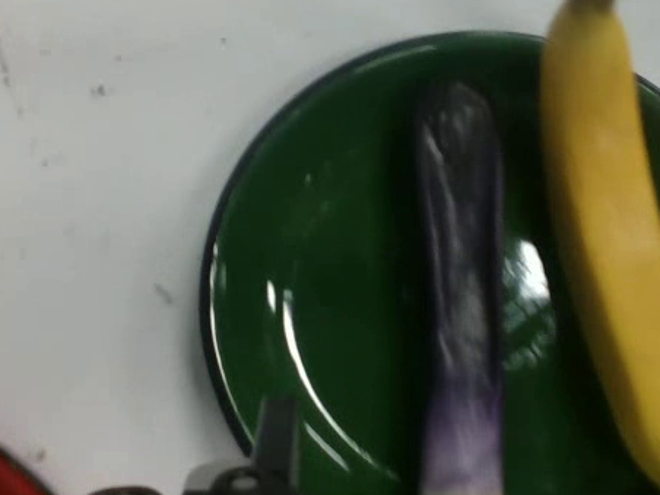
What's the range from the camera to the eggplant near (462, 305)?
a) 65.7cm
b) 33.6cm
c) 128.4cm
b)

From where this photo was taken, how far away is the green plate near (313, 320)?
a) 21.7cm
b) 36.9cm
b)

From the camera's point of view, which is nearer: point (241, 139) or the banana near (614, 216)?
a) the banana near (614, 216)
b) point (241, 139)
a)

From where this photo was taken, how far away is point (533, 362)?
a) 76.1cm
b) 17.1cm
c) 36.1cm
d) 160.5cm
c)

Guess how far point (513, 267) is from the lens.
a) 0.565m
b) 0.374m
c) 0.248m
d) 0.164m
b)

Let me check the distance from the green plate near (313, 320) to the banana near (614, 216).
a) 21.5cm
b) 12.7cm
b)

